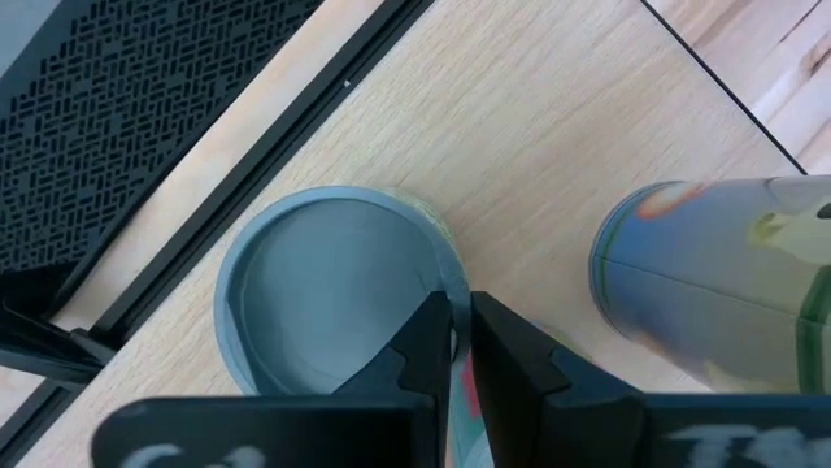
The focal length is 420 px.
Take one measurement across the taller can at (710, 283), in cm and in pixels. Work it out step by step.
Physical size: about 6.0 cm
Opposite edges: (710, 183), (710, 385)
Apparent size = 385 - 183 = 202 px
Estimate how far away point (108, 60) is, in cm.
44.4
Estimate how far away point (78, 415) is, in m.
0.160
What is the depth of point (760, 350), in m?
0.088
